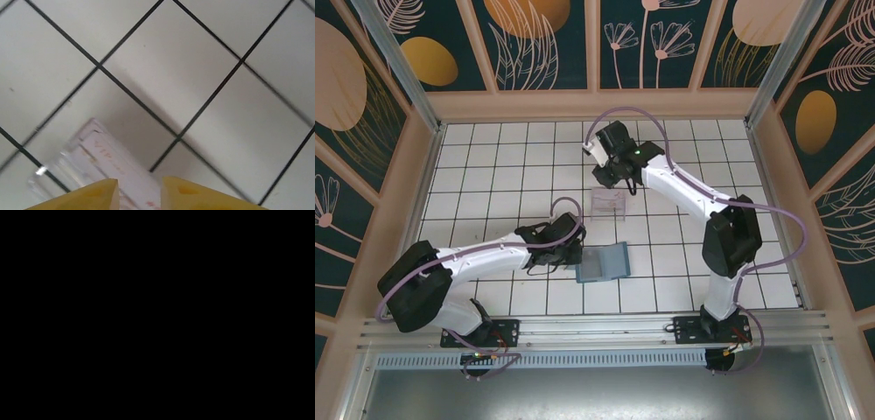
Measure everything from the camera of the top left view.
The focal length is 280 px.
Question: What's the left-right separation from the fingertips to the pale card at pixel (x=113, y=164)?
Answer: left: 0.016 meters

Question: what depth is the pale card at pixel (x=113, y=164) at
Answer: 0.195 meters

